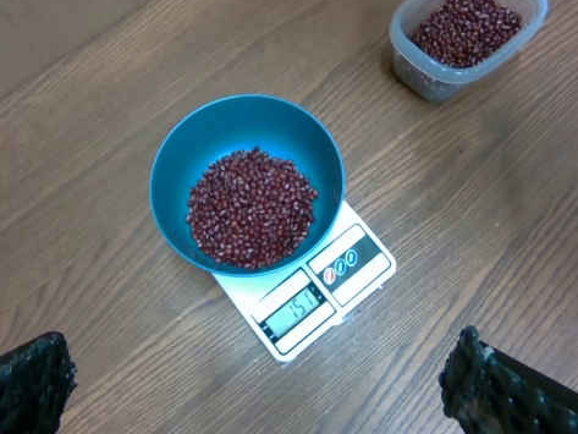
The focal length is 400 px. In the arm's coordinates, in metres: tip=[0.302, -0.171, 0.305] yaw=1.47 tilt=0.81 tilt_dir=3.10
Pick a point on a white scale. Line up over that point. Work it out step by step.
White scale: at (295, 301)
Going straight down, the gripper lands at: (281, 359)
Gap right in the image: about 0.013 m
Gap up in the image: about 0.054 m
Image right, in the arm's axes = (cos(yaw), sin(yaw)) = (cos(1.47), sin(1.47)) = (0.101, 0.995)
Image up, in the arm's axes = (-sin(yaw), cos(yaw)) = (-0.995, 0.101)
Move = gap right * image right + gap up * image up = 0.013 * (0.101, 0.995) + 0.054 * (-0.995, 0.101) = (-0.052, 0.018) m
Target = tip + move = (0.302, -0.171) + (-0.052, 0.018) = (0.250, -0.153) m
Distance to move = sqrt((-0.052)^2 + 0.018^2) = 0.055 m
Already lined up (within 0.02 m)? 0.055 >= 0.02, so no
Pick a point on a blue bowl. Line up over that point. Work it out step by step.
Blue bowl: at (243, 121)
Going straight down, the gripper lands at: (281, 359)
Gap right in the image: about -0.036 m
Gap up in the image: about 0.219 m
Image right, in the arm's axes = (cos(yaw), sin(yaw)) = (cos(1.47), sin(1.47)) = (0.101, 0.995)
Image up, in the arm's axes = (-sin(yaw), cos(yaw)) = (-0.995, 0.101)
Move = gap right * image right + gap up * image up = -0.036 * (0.101, 0.995) + 0.219 * (-0.995, 0.101) = (-0.222, -0.014) m
Target = tip + move = (0.302, -0.171) + (-0.222, -0.014) = (0.080, -0.185) m
Distance to move = sqrt((-0.222)^2 + (-0.014)^2) = 0.222 m
Already lined up (within 0.02 m)? 0.222 >= 0.02, so no
